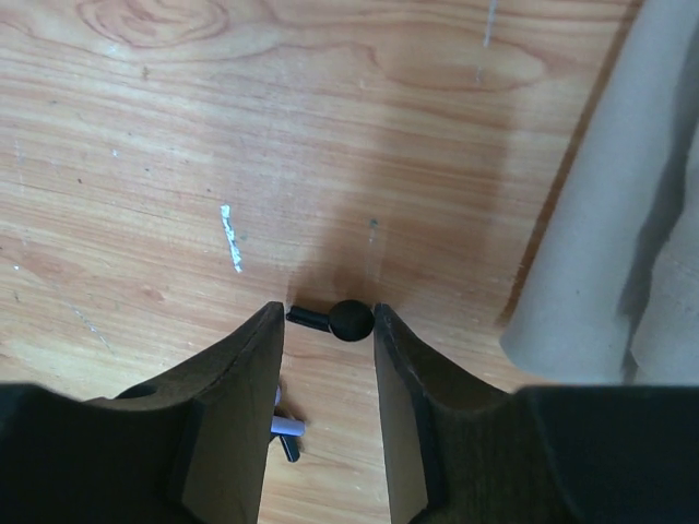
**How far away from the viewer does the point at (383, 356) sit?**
114 millimetres

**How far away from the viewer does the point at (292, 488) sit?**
214 millimetres

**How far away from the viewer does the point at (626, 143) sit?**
100 millimetres

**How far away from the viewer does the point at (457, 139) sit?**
118 millimetres

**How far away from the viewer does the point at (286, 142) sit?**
128 millimetres

